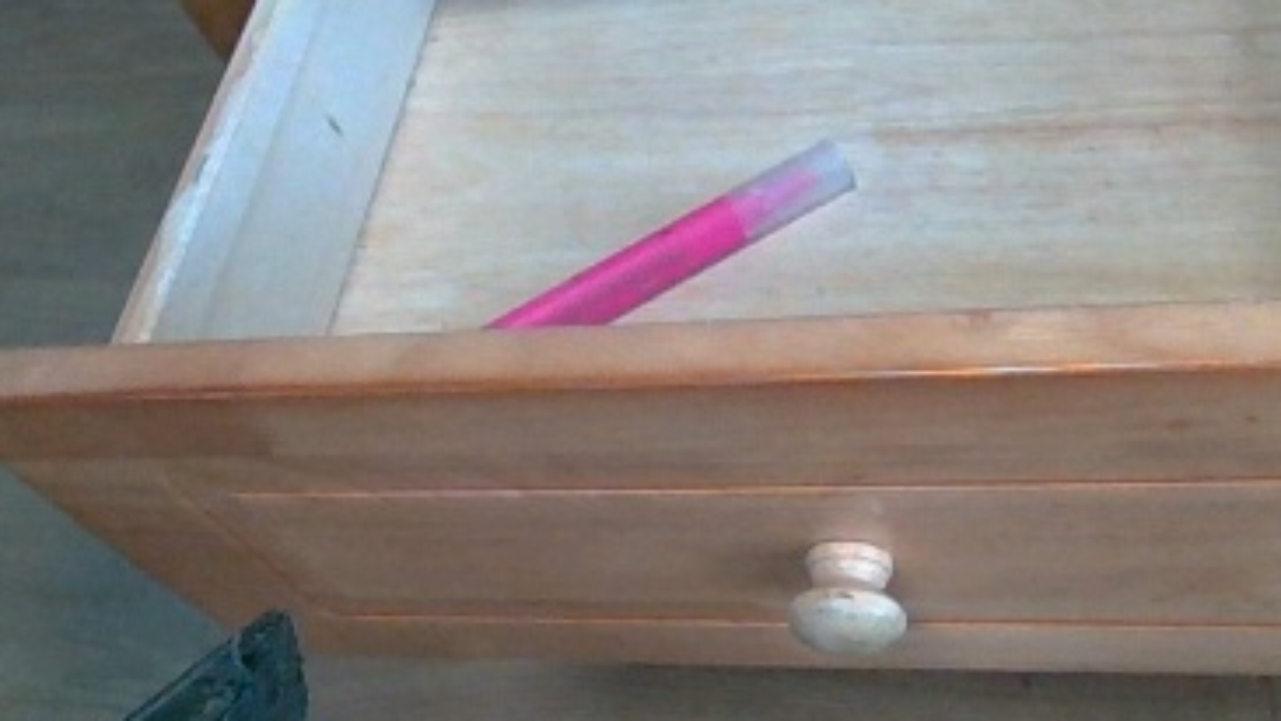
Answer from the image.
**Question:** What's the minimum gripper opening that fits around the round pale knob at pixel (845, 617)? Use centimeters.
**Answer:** It's about 2.0 centimeters across.

